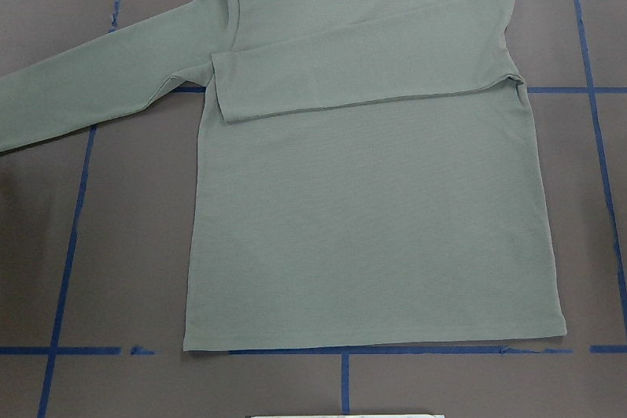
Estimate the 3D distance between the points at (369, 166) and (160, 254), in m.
0.333
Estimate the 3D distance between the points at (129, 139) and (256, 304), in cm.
33.1
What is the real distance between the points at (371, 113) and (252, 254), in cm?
28.7
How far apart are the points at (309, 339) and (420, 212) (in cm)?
24.1
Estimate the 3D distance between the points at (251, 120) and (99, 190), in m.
0.249
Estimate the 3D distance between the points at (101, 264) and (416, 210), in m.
0.465
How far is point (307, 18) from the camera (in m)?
0.943
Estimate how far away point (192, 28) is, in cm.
93.6
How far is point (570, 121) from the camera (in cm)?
88.7
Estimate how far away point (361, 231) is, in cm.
81.6
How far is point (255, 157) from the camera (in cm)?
85.4
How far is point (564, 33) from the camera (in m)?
0.941
